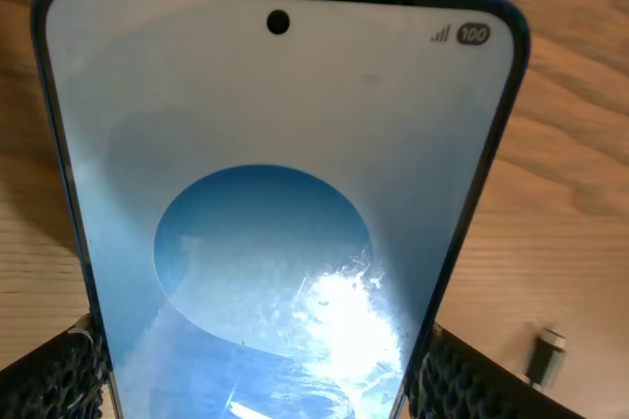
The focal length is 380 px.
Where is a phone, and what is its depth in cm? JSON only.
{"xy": [278, 126], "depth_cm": 6.2}
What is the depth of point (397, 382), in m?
0.089
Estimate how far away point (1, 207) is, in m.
0.091
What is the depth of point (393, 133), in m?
0.062
